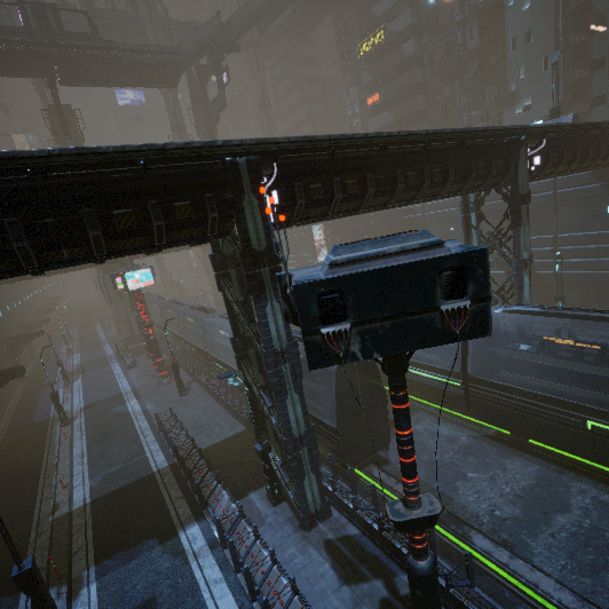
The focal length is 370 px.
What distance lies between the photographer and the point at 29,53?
113ft

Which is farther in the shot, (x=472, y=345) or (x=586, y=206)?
(x=586, y=206)

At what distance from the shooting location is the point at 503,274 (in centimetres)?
3231

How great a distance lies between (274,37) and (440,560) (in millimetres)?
76494

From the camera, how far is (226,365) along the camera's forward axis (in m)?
25.4

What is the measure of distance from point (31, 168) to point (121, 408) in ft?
74.0

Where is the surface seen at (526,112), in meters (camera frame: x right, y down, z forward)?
(22.99, -19.79, 39.40)

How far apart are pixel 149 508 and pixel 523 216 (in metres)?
21.3

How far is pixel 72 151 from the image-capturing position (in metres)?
6.82

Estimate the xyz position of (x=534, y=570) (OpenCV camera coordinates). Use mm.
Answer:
(6440, 7478, 9863)

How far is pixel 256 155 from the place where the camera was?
34.1ft

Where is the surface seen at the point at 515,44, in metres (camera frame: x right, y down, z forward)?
(21.41, -26.29, 38.91)

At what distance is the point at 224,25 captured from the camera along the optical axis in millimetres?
42366

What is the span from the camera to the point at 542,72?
37.4m

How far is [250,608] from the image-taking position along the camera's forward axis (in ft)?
32.4

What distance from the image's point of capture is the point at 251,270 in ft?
33.8

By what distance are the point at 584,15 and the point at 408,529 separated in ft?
157

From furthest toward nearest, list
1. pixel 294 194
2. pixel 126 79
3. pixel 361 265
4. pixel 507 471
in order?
pixel 126 79 > pixel 507 471 > pixel 294 194 > pixel 361 265

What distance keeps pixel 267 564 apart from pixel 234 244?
951cm

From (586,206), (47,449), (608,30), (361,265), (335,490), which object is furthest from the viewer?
(608,30)

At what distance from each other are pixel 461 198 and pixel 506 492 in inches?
544

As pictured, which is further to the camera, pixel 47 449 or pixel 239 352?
pixel 47 449

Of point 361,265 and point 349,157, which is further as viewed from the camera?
point 349,157
